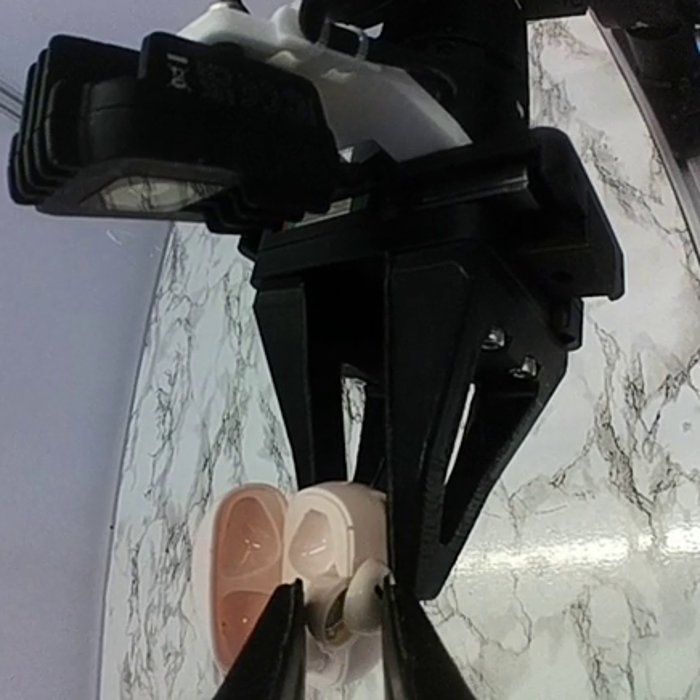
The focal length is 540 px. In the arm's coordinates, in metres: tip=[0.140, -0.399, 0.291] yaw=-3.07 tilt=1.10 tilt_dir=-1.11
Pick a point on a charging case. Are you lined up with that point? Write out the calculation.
Charging case: pixel (320, 538)
Going straight down, the gripper lands at: (373, 607)
Offset right in the image ≈ -0.012 m
Offset up in the image ≈ 0.016 m
Image right, in the arm's axes = (cos(yaw), sin(yaw)) = (cos(-3.07), sin(-3.07)) = (-0.997, -0.072)
Image up, in the arm's axes = (-sin(yaw), cos(yaw)) = (0.072, -0.997)
Move = offset right * image right + offset up * image up = -0.012 * (-0.997, -0.072) + 0.016 * (0.072, -0.997) = (0.013, -0.015) m
Goal = tip + move = (0.140, -0.399) + (0.013, -0.015) = (0.153, -0.414) m
Distance to move = sqrt(0.013^2 + (-0.015)^2) = 0.01985 m
Lined up (within 0.02 m)? 0.01985 < 0.02, so yes
